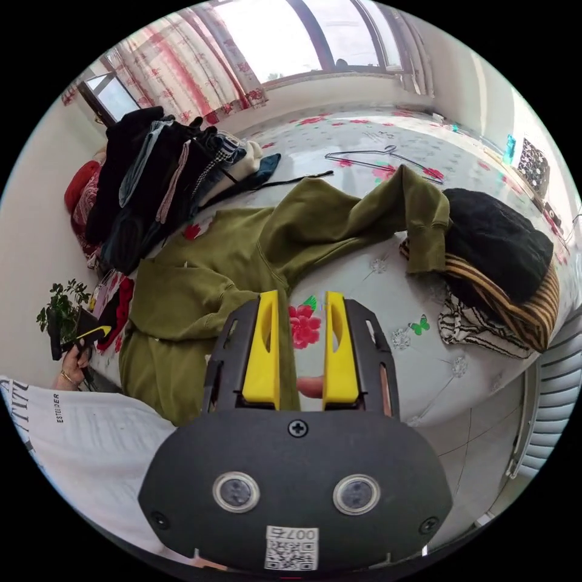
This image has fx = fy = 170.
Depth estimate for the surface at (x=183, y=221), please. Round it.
around 69 cm
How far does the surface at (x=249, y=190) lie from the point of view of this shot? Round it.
around 64 cm
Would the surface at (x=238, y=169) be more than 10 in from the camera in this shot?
yes
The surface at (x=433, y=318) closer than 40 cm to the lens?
yes
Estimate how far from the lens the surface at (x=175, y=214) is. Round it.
around 63 cm
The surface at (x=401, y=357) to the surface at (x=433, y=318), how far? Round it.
around 10 cm
